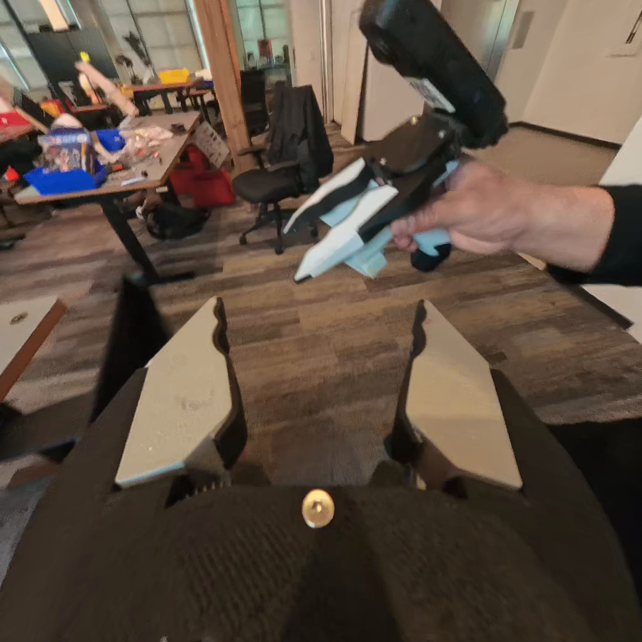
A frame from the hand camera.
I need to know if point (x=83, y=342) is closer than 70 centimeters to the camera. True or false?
false
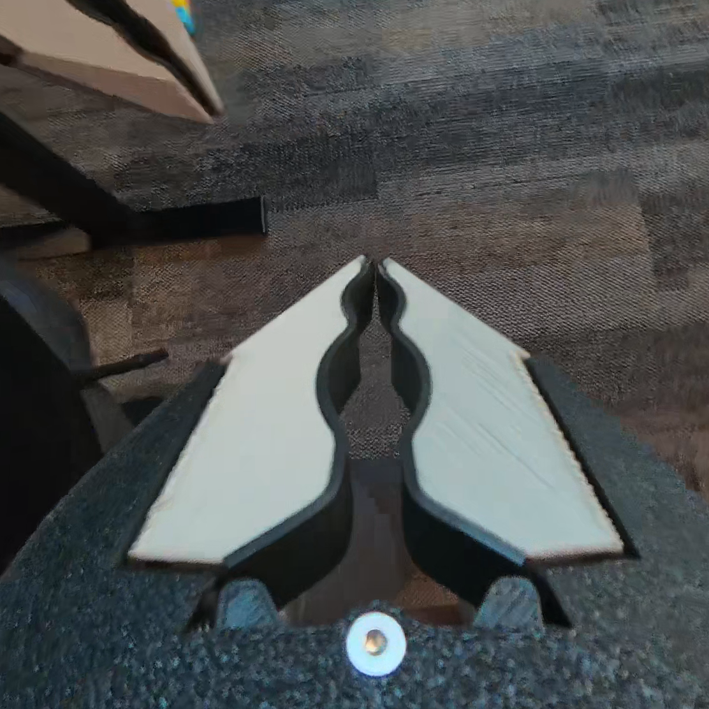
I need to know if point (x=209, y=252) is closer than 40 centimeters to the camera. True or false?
false
